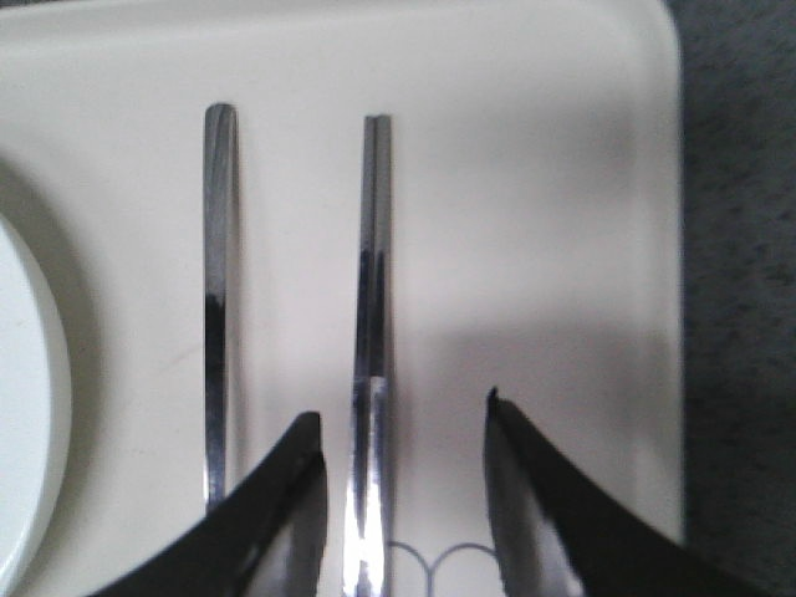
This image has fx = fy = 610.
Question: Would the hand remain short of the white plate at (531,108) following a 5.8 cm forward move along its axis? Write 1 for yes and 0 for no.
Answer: 1

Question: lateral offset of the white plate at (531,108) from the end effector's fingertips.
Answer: Right: 4 cm.

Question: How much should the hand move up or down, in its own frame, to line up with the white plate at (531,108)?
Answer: Up: 6 cm.

